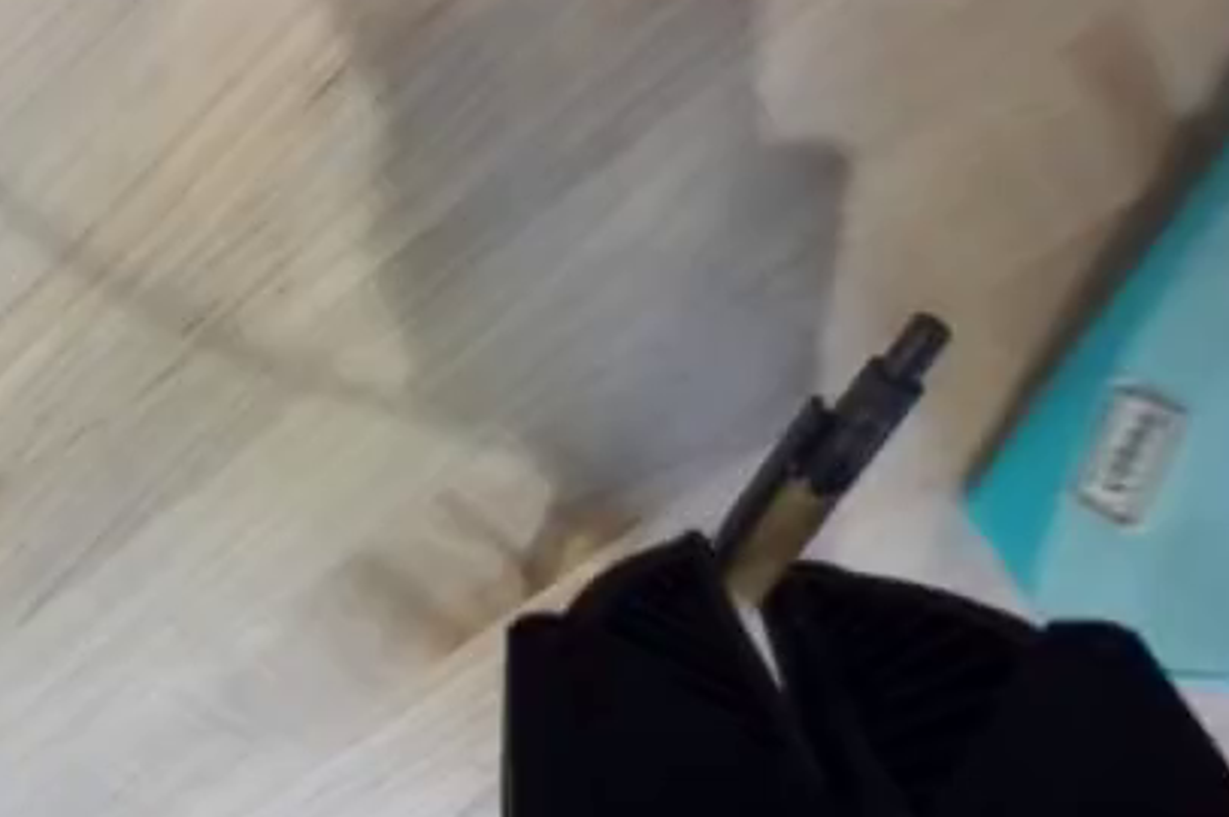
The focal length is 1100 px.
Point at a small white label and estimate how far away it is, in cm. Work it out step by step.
Pixel: (1145, 419)
Endpoints: (1108, 516), (1154, 391)
Span in the image = sqrt((1154 - 1108)^2 + (516 - 391)^2) = 133 px
Real span: about 3.3 cm
Depth = focal length * real span / span in the image = 1100 * 3.3 / 133 = 27.3 cm
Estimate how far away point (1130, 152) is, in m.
0.272
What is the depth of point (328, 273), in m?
0.277
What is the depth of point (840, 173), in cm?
27.1
